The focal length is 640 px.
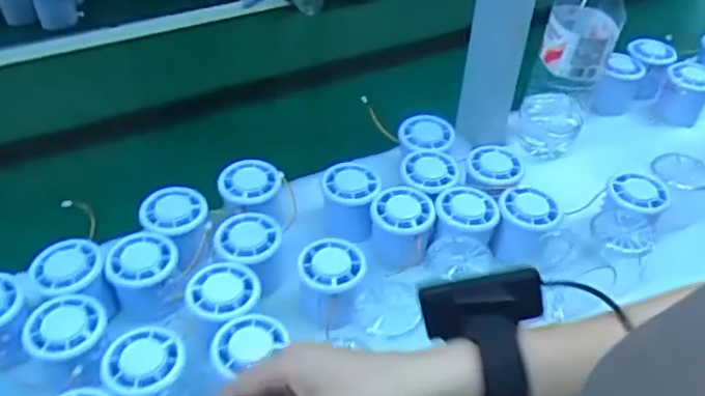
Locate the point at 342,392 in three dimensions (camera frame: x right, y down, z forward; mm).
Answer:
(-5, 94, 308)

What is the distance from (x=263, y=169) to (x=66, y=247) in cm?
18.2

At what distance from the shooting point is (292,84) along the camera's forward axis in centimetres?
85.3

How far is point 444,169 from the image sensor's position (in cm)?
60.3

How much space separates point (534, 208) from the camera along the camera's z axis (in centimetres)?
56.6

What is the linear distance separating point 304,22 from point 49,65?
1.227ft

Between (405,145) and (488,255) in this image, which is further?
(405,145)

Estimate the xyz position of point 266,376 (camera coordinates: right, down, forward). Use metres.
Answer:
(-0.044, 0.092, 0.328)

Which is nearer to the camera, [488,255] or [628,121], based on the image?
[488,255]

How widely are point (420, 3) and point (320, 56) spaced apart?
20.8 cm

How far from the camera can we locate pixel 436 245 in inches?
21.41

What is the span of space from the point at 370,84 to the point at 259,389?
601 millimetres

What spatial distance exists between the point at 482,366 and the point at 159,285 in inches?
11.36

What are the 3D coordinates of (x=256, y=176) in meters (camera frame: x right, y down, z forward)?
(-0.089, -0.020, 0.589)

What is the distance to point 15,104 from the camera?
0.885 m

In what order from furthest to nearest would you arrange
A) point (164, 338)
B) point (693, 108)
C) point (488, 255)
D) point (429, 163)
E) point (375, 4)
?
point (375, 4)
point (693, 108)
point (429, 163)
point (488, 255)
point (164, 338)

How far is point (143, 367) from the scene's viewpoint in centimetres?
44.1

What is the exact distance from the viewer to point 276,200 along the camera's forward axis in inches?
22.52

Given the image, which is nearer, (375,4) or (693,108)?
(693,108)

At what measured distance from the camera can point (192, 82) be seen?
1.012 m

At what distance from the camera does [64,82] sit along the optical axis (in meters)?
0.887

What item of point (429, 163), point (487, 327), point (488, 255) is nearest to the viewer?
point (487, 327)

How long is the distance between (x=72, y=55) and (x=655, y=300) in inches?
30.71
